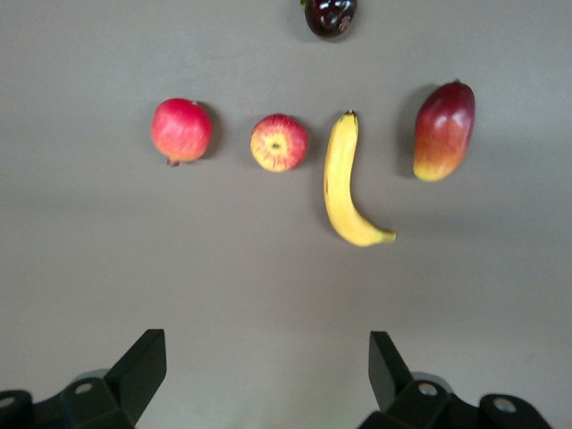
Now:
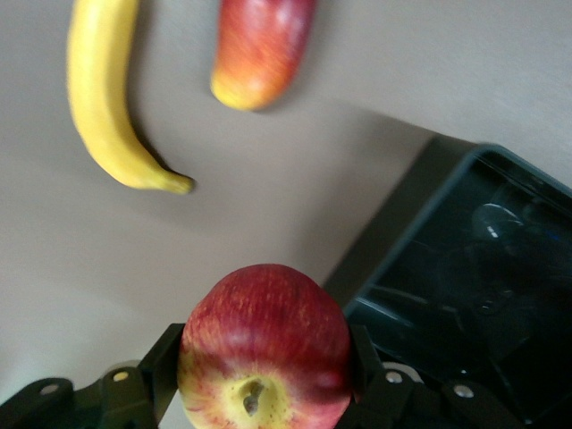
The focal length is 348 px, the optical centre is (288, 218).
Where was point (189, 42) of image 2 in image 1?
[382, 149]
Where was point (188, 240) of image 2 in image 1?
[393, 273]
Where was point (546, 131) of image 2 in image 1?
out of view
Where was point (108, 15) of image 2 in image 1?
[348, 150]
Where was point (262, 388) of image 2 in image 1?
out of view
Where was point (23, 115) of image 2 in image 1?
[274, 221]
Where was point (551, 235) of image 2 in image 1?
out of view
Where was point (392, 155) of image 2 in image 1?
[522, 179]
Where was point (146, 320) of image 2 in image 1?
[365, 341]
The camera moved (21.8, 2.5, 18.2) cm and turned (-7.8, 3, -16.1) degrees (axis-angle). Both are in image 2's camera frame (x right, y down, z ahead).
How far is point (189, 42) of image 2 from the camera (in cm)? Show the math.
In image 1: (382, 149)
Lens distortion: small
Corrected for the turn = (382, 149) rotated by (7.8, -3, 16.1) degrees = (388, 127)
Disparity in x = 388 - 189 = 199 px
Pixels from centre = 388 - 288 = 100 px
Depth = (focal length × move right - pixels from centre × move ahead) / disparity = (348 × 21.8 - 100 × 18.2) / 199 = (7586.4 - 1820) / 199 = 5766.4 / 199 = 29.0 cm
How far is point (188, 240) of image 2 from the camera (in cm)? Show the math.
In image 1: (393, 273)
Lens distortion: small
Corrected for the turn = (393, 273) rotated by (7.8, -3, 16.1) degrees = (360, 249)
Disparity in x = 360 - 188 = 172 px
Pixels from centre = 360 - 288 = 72 px
Depth = (focal length × move right - pixels from centre × move ahead) / disparity = (348 × 21.8 - 72 × 18.2) / 172 = (7586.4 - 1310.4) / 172 = 6276 / 172 = 36.5 cm
